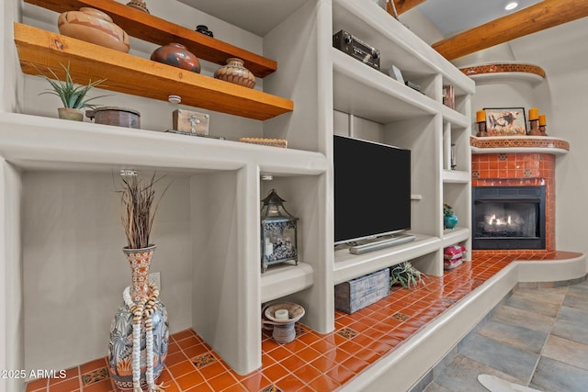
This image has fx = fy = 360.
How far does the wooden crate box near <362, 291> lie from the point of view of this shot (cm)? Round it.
238 centimeters.

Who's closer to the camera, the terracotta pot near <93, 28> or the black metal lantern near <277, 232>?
The terracotta pot.

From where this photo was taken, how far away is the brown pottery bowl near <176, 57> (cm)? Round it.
174 centimeters.

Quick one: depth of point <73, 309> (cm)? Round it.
173 centimeters.

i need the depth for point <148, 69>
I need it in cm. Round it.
161 centimeters.

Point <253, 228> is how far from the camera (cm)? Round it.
168 centimeters.

